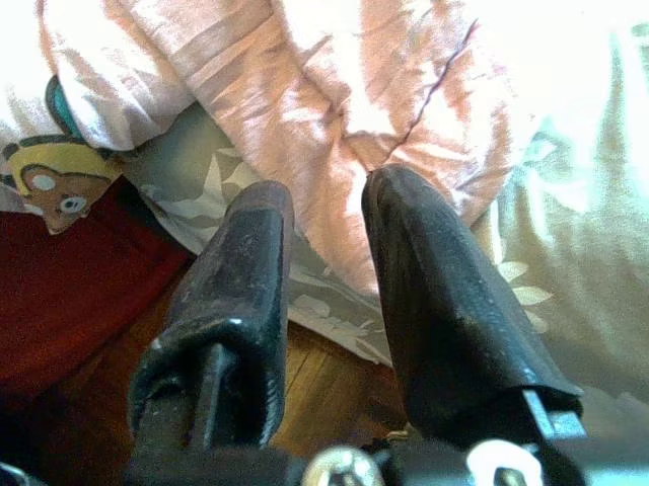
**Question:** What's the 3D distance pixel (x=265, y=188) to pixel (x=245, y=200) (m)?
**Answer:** 0.025 m.

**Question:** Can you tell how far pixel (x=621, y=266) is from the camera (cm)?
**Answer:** 14.0 cm.

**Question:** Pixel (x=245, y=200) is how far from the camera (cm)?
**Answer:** 8.8 cm.

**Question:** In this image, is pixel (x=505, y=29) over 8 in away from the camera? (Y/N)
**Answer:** N.

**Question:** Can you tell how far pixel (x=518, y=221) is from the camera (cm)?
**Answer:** 15.0 cm.

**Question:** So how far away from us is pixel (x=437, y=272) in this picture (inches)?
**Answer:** 2.4 in.

